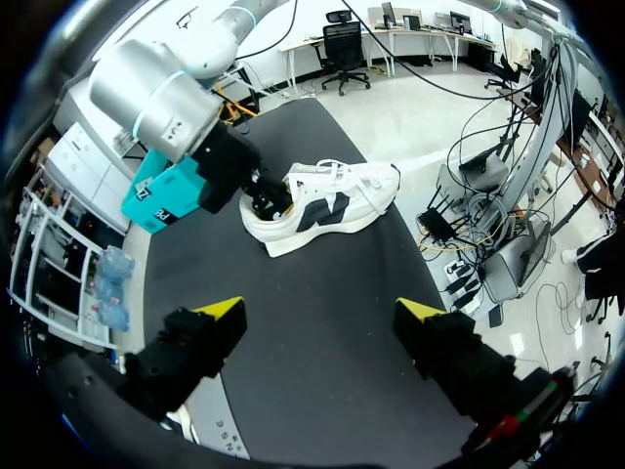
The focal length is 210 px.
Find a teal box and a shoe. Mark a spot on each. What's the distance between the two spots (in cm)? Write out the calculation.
Teal box: at (168, 199), depth ≈ 45.3 cm
Shoe: at (339, 197), depth ≈ 32.5 cm
Difference in the image plane ≈ 44.4 cm
Depth difference = 45.3 - 32.5 = 12.8 cm
Total distance = √(difference in the image plane² + depth difference²) = √(44.4² + 12.8²) = 46.2 cm
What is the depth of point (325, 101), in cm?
212.7
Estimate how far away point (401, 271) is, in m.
0.309
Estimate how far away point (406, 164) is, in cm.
136.7
